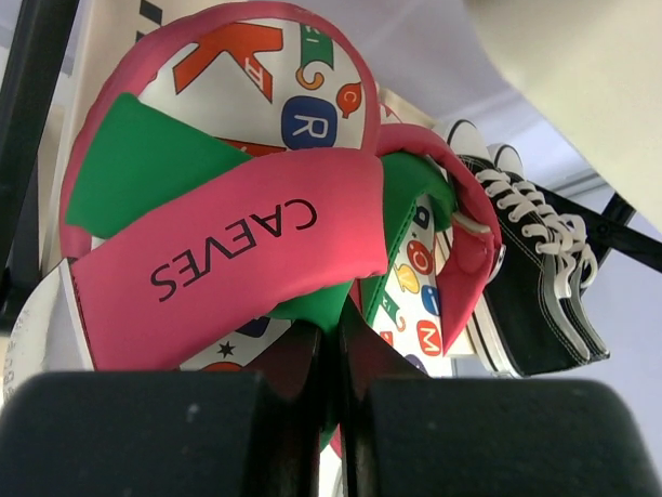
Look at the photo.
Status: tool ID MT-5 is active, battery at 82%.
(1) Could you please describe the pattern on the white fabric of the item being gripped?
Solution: The white fabric is printed with colorful letters and small pictures.
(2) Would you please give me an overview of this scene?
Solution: A dark two-fingered gripper is holding a soft fabric item in pink, green and white. A pair of black shoes with white laces sits to the right. Dark bars are visible at the left and right sides, with a pale surface behind.
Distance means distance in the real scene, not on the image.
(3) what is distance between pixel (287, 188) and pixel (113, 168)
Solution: About 5.0 cm, straight-line.
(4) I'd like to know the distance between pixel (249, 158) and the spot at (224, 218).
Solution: Just about 2.1 cm.
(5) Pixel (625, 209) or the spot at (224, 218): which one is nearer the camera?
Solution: Closer: the spot at (224, 218)
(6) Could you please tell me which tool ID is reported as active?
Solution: MT-5
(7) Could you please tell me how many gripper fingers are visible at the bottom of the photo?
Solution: Two gripper fingers.
